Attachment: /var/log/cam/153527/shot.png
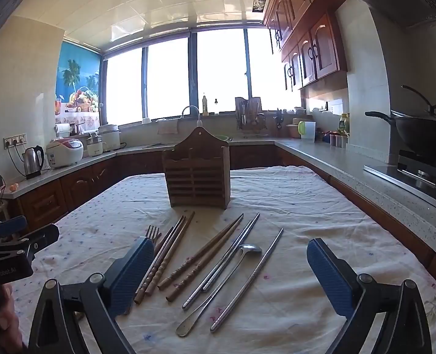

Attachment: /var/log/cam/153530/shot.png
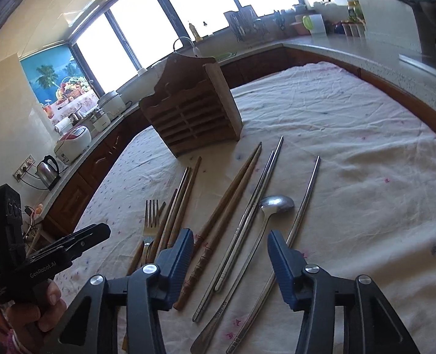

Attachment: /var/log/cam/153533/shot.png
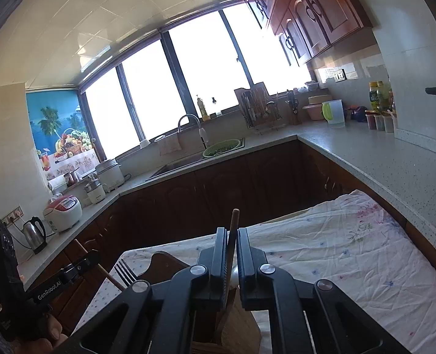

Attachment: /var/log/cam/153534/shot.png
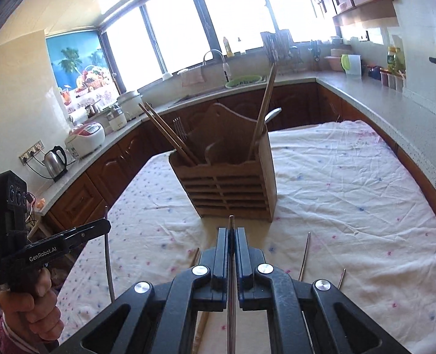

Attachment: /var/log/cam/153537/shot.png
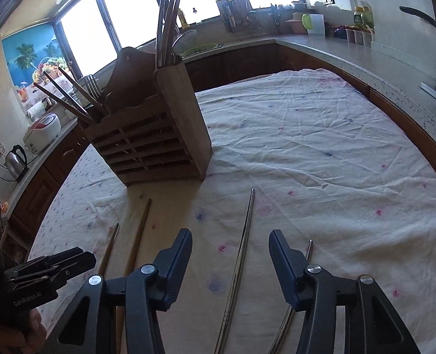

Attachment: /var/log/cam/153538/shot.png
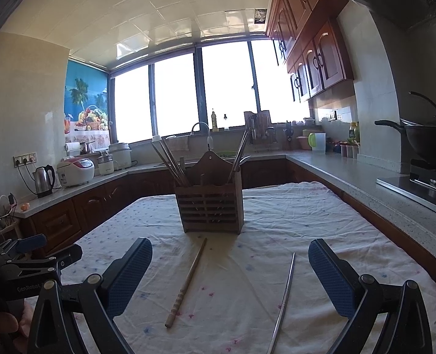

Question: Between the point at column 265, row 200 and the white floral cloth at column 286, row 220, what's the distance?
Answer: About 163 mm.

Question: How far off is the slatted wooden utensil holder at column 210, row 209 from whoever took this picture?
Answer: About 419 mm.

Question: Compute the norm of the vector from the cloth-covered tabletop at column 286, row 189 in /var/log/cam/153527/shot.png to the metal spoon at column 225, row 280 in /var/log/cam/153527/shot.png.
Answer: About 370 mm.

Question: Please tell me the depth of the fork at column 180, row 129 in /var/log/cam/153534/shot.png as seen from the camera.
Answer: About 319 mm.

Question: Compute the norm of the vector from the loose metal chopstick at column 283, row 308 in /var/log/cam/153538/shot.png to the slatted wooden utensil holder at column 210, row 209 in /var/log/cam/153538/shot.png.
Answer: About 270 mm.

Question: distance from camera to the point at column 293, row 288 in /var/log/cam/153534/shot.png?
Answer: About 59 mm.

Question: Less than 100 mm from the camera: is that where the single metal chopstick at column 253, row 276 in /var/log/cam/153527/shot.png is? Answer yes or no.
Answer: No.

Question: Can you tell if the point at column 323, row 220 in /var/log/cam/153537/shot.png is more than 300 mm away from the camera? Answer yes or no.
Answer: No.

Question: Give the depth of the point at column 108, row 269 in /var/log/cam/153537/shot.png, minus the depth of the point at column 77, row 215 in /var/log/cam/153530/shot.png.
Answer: -745 mm.

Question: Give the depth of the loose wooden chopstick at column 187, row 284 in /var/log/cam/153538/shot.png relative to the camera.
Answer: About 259 mm.

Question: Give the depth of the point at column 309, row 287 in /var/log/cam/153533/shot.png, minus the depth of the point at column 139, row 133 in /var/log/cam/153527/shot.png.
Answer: -2044 mm.

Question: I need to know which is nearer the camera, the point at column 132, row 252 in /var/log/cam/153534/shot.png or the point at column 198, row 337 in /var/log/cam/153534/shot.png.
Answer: The point at column 198, row 337 in /var/log/cam/153534/shot.png.

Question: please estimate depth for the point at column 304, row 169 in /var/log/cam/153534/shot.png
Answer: About 371 mm.

